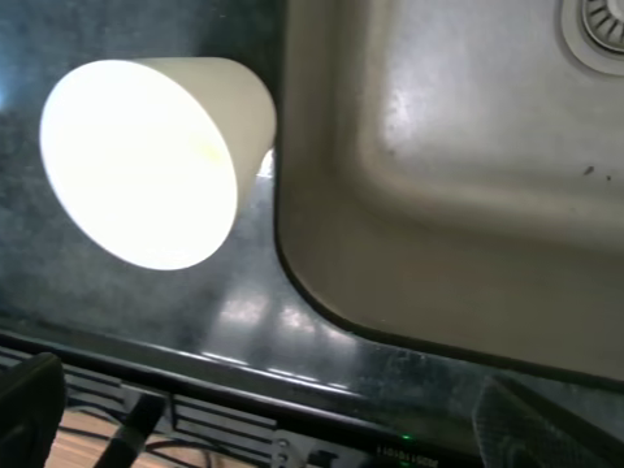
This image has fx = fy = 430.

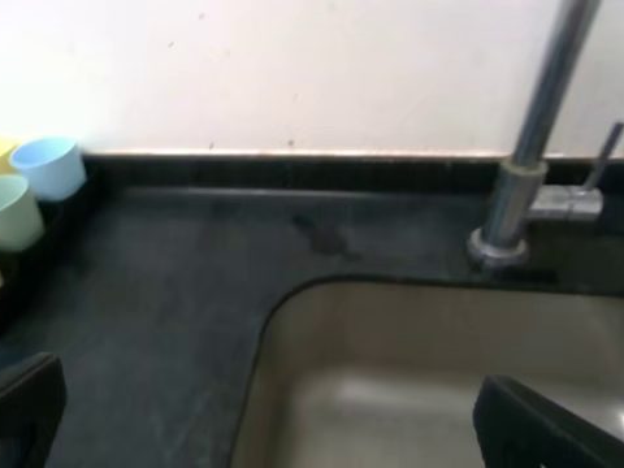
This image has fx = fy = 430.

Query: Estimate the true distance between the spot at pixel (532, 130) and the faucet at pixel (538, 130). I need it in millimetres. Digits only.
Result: 5
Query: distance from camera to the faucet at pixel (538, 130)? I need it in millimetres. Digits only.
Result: 363
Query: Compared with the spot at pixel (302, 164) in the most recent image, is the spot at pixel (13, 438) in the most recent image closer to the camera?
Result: yes
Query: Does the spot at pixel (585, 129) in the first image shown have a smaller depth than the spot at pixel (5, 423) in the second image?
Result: no
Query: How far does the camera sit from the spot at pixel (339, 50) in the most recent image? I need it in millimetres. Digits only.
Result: 443
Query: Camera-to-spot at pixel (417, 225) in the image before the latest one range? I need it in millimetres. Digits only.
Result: 366
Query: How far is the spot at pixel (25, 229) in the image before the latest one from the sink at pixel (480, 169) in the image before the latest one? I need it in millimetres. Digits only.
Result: 357
